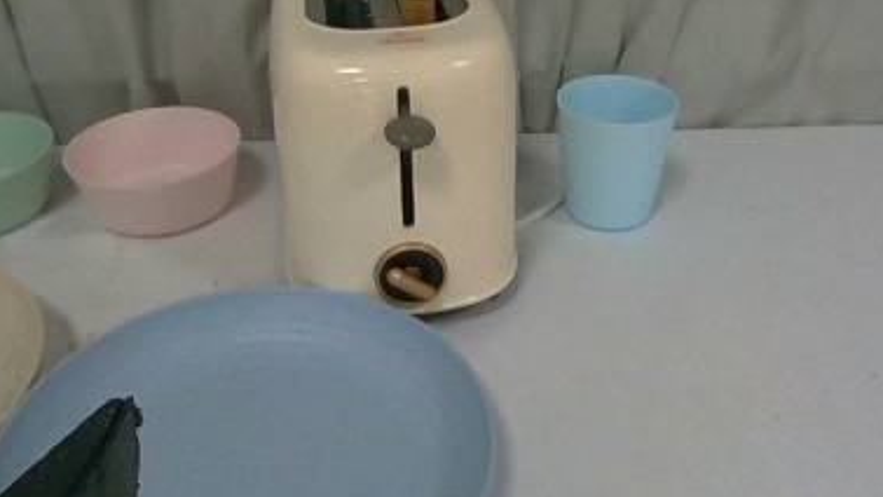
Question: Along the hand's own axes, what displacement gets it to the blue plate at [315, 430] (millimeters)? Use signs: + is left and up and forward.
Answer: 54, -260, 263

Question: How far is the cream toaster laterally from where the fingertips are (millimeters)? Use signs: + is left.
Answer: 14

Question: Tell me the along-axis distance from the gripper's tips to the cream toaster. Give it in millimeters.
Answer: 335

